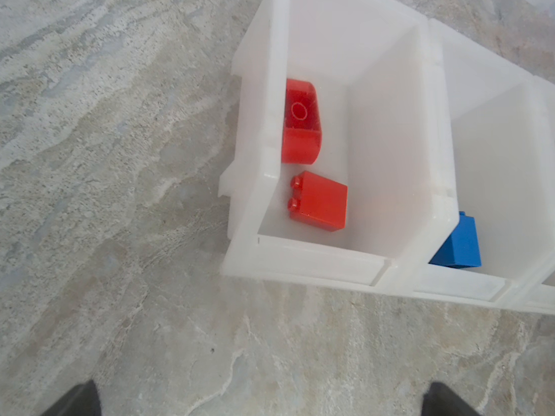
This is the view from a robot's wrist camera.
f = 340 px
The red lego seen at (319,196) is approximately 4 cm in width.
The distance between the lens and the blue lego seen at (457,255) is 27 cm.
